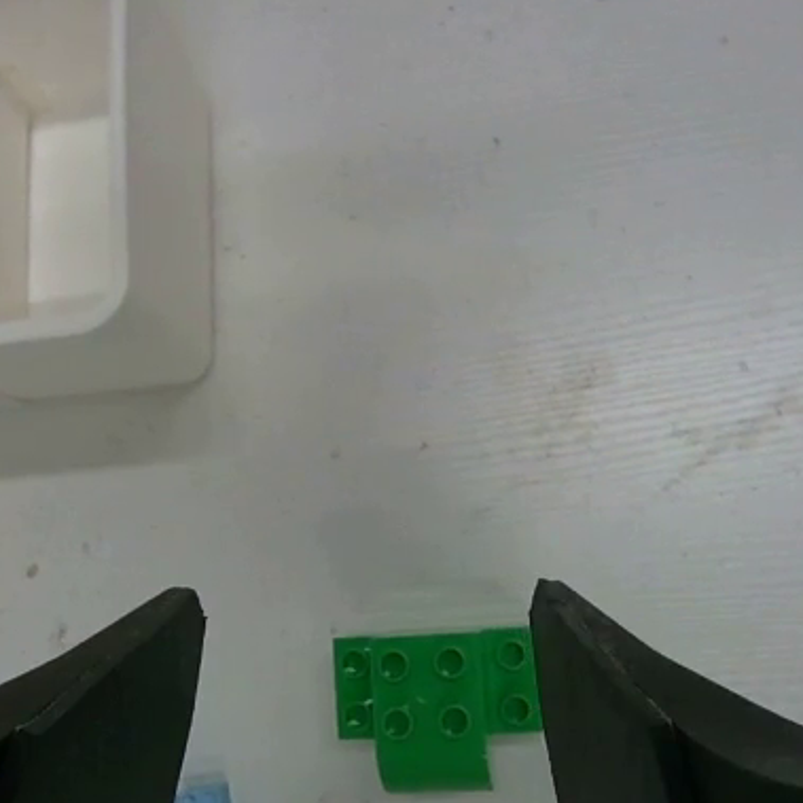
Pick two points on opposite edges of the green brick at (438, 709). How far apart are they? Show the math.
Actual span ≈ 4.4 cm
Opposite edges: (433, 635), (444, 791)
Apparent span = √((444 − 433)² + (791 − 635)²) = 156 px
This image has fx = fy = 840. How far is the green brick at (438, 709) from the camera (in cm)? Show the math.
Depth = focal length × actual span ÷ apparent span = 840 × 4.4 ÷ 156 = 23.7 cm
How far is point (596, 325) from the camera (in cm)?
29.6
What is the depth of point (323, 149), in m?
0.322
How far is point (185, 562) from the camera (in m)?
0.313
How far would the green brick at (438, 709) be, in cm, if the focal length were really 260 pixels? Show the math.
Depth = focal length × actual span ÷ apparent span = 260 × 4.4 ÷ 156 = 7.3 cm
